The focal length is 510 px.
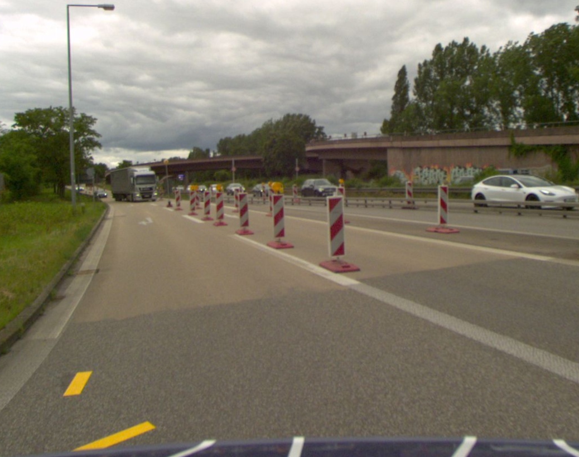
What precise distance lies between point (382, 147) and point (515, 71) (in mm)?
18448

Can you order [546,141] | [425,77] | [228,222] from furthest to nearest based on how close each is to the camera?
[425,77], [546,141], [228,222]

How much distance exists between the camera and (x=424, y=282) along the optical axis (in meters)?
8.81

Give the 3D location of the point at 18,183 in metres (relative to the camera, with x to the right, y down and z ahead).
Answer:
(-24.17, -4.16, 45.69)

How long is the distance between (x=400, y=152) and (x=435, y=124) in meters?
21.0

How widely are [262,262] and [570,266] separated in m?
6.00

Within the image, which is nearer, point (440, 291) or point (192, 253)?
point (440, 291)

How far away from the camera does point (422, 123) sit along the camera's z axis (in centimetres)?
7732

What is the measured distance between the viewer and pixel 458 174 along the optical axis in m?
47.2

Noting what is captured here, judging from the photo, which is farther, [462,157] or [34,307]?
[462,157]

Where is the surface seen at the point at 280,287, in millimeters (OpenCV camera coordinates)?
(-138, 1004, 9072)

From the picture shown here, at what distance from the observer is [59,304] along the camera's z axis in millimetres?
7843

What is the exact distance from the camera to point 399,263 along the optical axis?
10.8m

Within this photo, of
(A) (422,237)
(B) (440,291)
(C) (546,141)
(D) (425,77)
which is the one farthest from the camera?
(D) (425,77)

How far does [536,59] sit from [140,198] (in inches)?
1986

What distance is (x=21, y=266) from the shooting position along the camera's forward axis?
393 inches

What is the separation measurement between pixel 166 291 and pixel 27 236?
40.5ft

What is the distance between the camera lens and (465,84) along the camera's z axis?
218ft

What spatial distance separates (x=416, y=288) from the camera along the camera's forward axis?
834cm

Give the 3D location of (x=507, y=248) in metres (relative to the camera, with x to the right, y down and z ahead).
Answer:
(5.41, 0.46, 12.50)

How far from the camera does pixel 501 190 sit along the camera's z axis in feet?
66.0

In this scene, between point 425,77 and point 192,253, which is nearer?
point 192,253

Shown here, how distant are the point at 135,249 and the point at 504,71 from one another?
200 feet
